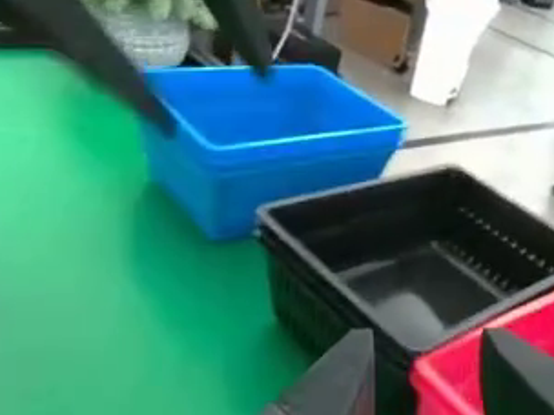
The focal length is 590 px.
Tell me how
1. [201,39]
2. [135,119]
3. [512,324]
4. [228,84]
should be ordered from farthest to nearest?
1. [201,39]
2. [135,119]
3. [228,84]
4. [512,324]

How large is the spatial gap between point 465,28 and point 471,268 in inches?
116.83

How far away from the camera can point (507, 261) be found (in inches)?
13.08

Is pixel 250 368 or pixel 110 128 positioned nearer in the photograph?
pixel 250 368

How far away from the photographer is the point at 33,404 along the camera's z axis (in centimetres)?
25.2

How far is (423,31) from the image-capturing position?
318.1cm

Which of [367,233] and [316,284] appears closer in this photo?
[316,284]

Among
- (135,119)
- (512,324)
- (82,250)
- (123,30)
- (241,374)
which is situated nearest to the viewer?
(512,324)

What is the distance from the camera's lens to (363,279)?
0.35m

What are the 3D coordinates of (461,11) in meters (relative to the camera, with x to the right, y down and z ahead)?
(0.941, -0.991, 2.972)

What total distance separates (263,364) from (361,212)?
0.363ft

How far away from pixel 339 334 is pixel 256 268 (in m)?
0.11

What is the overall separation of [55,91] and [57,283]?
9.83 inches

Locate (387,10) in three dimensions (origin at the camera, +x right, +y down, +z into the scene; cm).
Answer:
(65.7, -115.4, 350.7)

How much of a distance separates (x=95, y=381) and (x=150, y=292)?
65 mm

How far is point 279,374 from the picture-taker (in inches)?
11.15

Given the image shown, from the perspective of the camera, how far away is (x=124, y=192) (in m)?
0.41

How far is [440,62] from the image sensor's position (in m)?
3.13

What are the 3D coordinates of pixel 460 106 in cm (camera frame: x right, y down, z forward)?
(101.8, -55.9, 322.0)

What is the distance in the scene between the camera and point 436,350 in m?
0.22

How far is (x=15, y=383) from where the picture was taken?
0.26m

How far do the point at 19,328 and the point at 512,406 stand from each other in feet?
0.85

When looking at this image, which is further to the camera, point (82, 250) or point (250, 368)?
point (82, 250)
